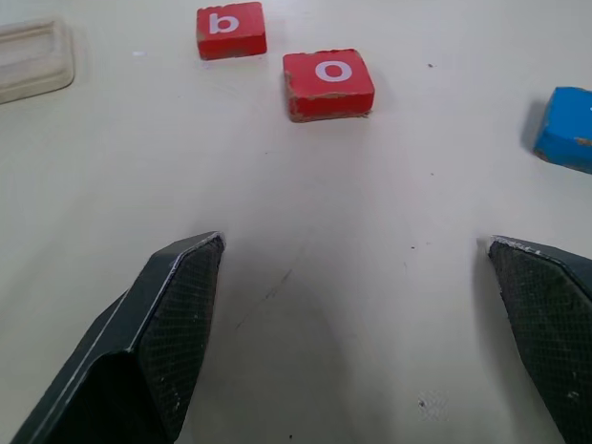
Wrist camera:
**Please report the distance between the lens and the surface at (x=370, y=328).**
About 10 cm.

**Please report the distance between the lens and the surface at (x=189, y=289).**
About 8 cm.

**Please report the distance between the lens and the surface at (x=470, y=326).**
About 9 cm.

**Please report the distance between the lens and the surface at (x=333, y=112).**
About 14 cm.

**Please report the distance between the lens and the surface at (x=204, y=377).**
About 9 cm.

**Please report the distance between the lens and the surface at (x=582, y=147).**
About 12 cm.

